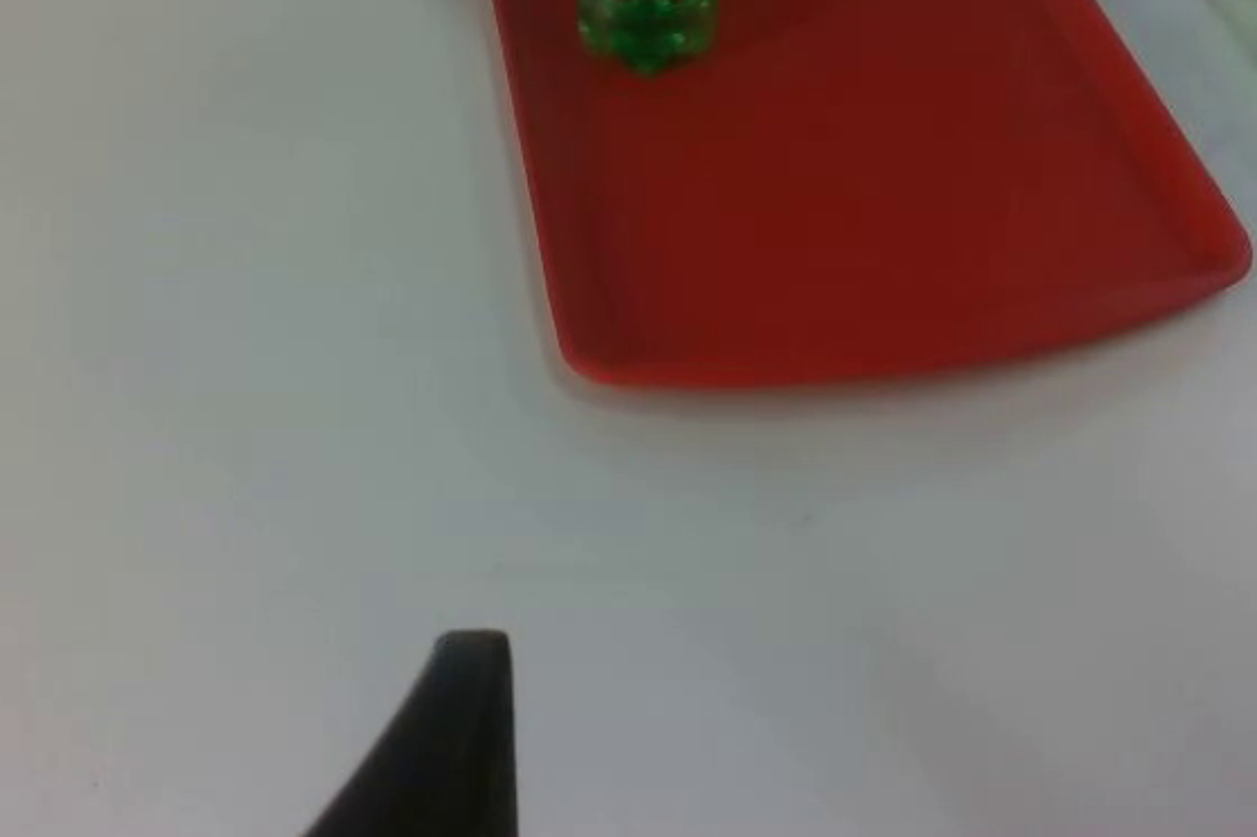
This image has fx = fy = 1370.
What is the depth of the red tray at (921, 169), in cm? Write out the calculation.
Actual size ≈ 25.7 cm
Edge pixels: (521, 137), (1110, 26)
Apparent size = sqrt((1110 - 521)^2 + (137 - 26)^2) = 599 px
Depth = focal length * actual size / apparent size = 1370 * 25.7 / 599 = 58.8 cm
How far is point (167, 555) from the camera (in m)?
0.47
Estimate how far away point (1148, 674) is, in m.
0.42
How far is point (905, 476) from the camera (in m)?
0.47
